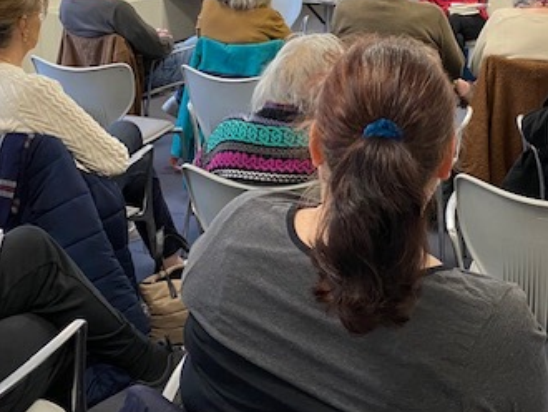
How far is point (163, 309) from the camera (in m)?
2.422
